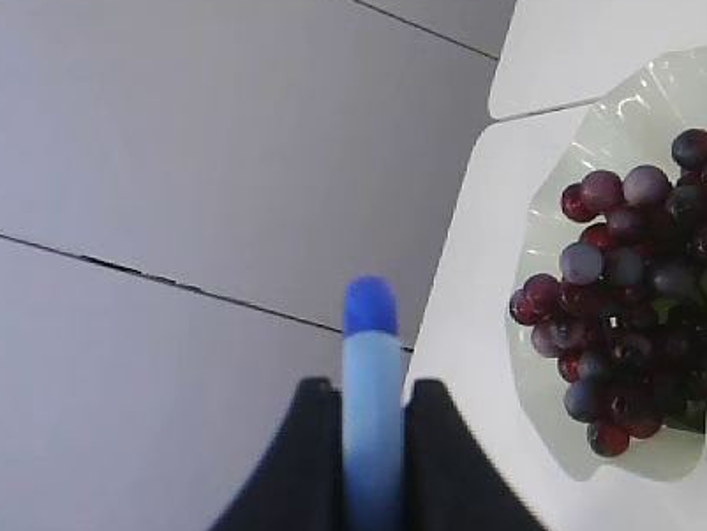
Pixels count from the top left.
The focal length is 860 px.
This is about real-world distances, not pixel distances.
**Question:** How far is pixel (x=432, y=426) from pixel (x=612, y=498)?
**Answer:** The real-world distance between pixel (x=432, y=426) and pixel (x=612, y=498) is approximately 408mm.

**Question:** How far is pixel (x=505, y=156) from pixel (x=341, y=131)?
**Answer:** The real-world distance between pixel (x=505, y=156) and pixel (x=341, y=131) is approximately 429mm.

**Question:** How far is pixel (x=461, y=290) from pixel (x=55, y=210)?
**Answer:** The real-world distance between pixel (x=461, y=290) and pixel (x=55, y=210) is approximately 538mm.

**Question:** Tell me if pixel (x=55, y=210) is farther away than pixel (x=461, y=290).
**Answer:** Yes

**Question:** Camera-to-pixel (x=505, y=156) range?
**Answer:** The depth of pixel (x=505, y=156) is 718mm.

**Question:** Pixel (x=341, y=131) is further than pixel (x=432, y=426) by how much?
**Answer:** The difference in camera distance, pixel (x=341, y=131) minus pixel (x=432, y=426), is 1011mm.

